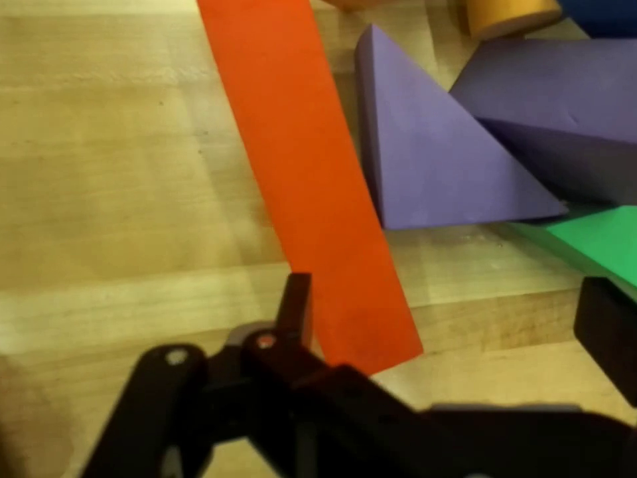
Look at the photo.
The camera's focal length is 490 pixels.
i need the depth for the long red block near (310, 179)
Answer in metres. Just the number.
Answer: 0.173
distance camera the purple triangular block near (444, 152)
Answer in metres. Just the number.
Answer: 0.175
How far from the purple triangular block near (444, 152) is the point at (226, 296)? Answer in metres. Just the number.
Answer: 0.108
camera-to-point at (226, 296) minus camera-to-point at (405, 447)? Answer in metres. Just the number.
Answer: 0.136
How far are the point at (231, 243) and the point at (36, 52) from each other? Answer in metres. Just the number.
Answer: 0.104
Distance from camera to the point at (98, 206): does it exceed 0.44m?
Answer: no
